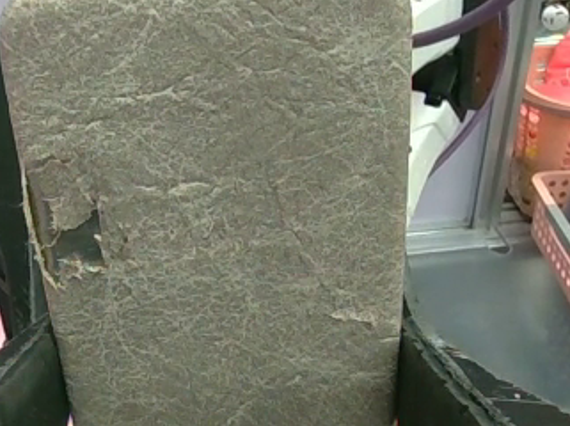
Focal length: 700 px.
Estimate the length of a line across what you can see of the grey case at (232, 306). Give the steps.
Physical size ~ 6.2 cm
Edge pixels: (52, 315), (400, 299)
Apparent size = sqrt((400 - 52)**2 + (315 - 299)**2) = 348 px
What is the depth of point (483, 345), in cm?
71.6
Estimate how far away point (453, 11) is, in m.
0.463
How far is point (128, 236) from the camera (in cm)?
11.8
